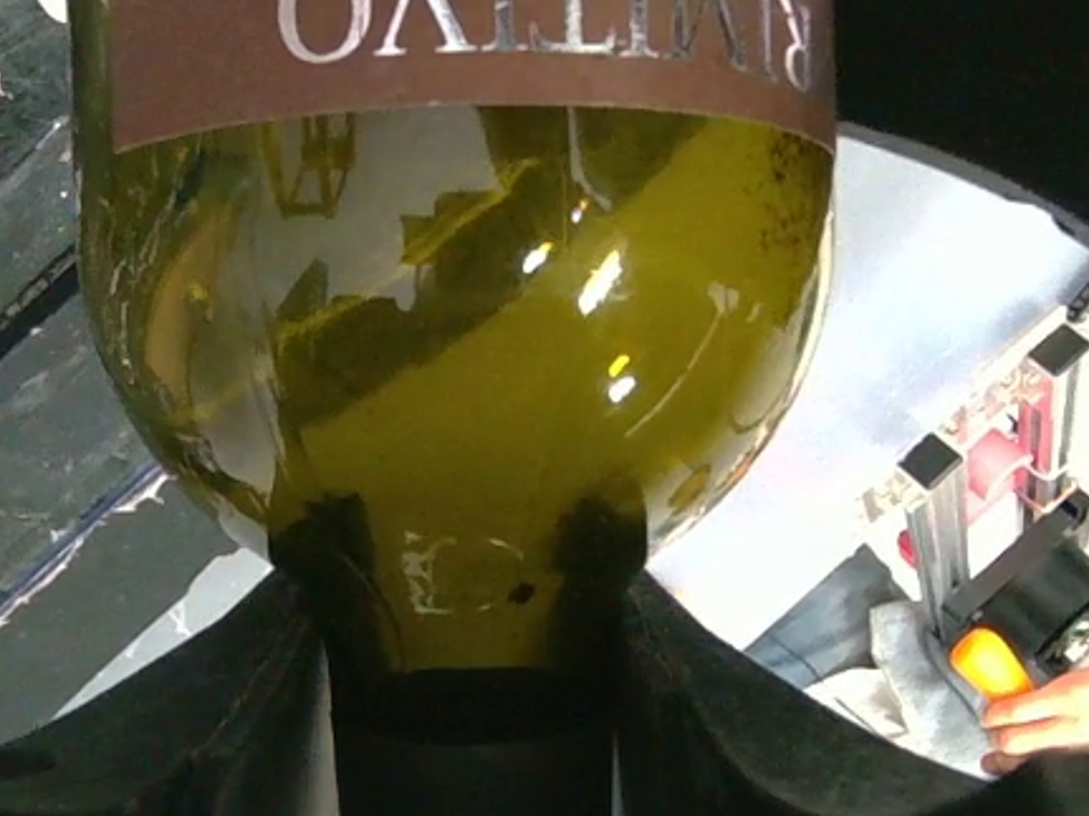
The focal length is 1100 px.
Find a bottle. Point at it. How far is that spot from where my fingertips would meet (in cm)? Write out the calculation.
Where the fingertips would meet: at (465, 547), depth ≈ 14.9 cm
Bottle: at (453, 13), depth ≈ 7.8 cm
Ahead = object depth - fingertip depth = 7.8 - 14.9 = -7.1 cm
Right of the fingertips ≈ 0.0 cm
Down from the fingertips ≈ -4.6 cm
Distance = √(ahead² + right² + down²) = √((-7.1)² + 0.0² + (-4.6)²) = 8.5 cm
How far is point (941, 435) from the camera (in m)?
0.693
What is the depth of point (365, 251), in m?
0.082
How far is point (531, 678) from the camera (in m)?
0.100
